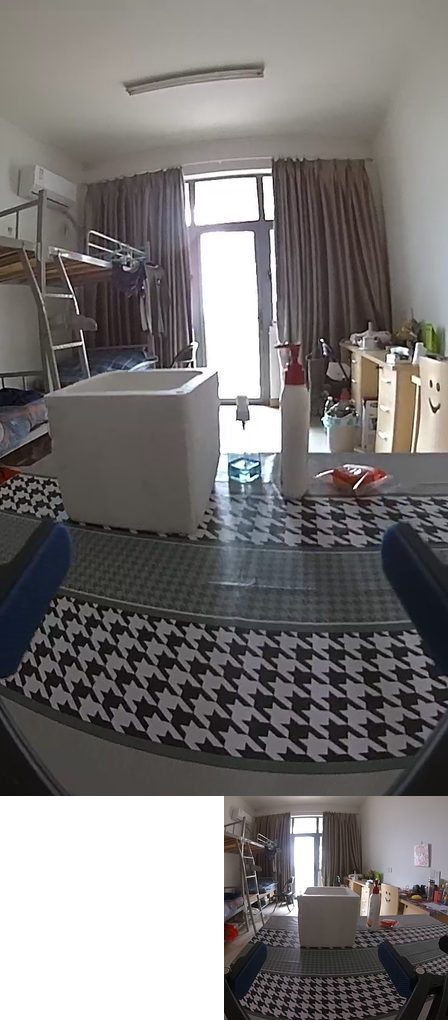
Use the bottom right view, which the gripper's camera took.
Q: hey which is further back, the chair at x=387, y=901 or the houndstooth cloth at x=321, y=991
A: the chair
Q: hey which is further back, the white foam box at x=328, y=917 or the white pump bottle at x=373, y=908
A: the white pump bottle
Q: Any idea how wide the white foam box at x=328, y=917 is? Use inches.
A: approx. 6.7 inches
